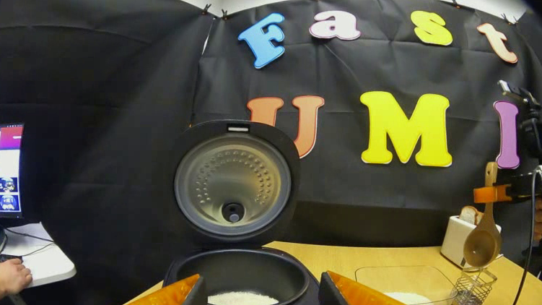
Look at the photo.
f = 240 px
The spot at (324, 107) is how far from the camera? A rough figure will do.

32in.

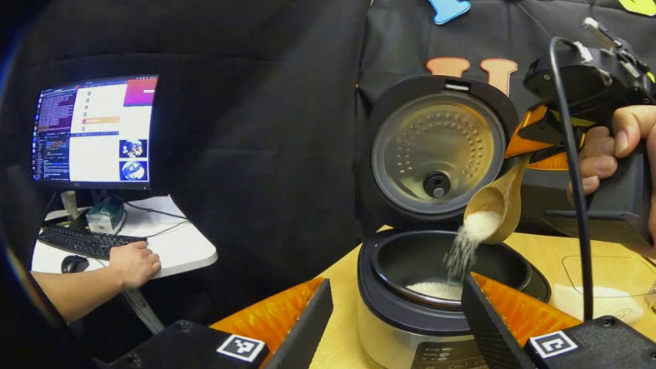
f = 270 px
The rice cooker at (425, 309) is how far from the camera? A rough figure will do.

8in.

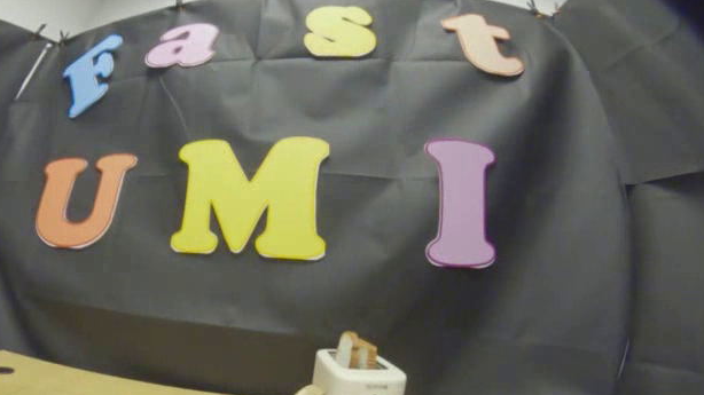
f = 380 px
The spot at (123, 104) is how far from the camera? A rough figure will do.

36in.

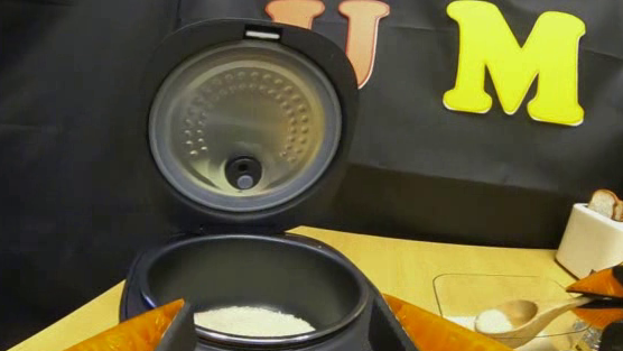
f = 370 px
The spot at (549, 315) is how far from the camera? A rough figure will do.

11in.

